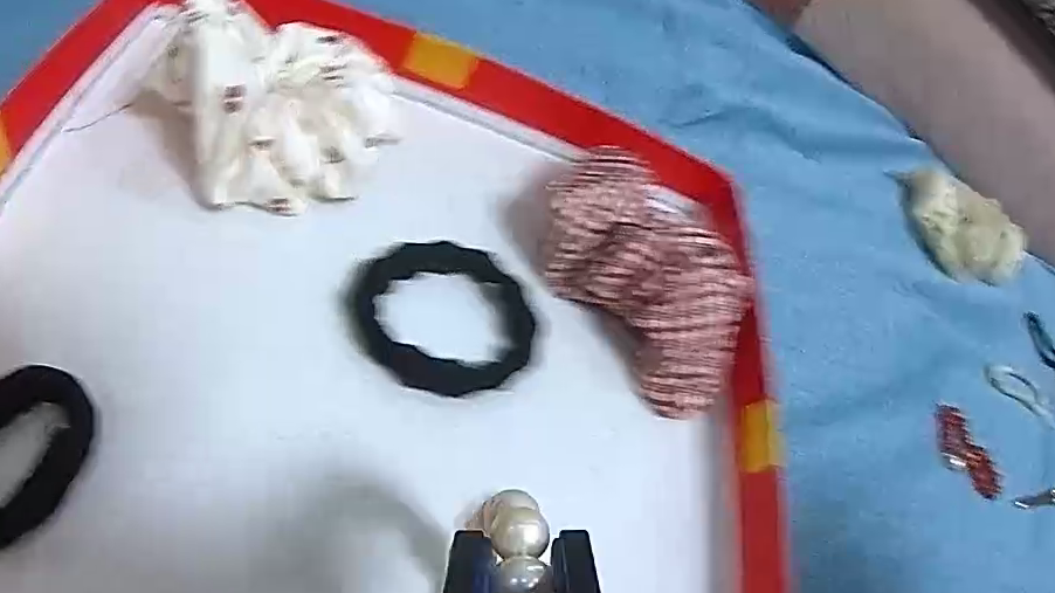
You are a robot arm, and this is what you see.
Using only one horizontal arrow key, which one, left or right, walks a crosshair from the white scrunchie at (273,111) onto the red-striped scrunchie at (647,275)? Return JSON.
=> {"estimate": "right"}
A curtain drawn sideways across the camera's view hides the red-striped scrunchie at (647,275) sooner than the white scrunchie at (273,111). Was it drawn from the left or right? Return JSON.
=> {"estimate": "right"}
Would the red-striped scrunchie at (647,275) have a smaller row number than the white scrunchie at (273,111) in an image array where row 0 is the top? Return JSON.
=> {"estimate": "no"}
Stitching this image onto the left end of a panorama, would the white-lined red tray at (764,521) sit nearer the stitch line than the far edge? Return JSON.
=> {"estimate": "yes"}
